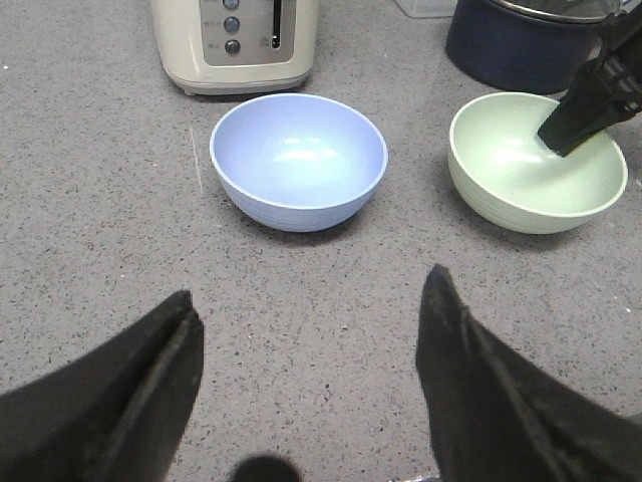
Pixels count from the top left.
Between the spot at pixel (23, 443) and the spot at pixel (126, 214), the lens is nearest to the spot at pixel (23, 443).
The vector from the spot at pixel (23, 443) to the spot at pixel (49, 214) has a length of 36.0 cm.
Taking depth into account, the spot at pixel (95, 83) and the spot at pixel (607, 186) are 47.1 cm apart.
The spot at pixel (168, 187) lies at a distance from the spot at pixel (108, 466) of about 35.4 cm.
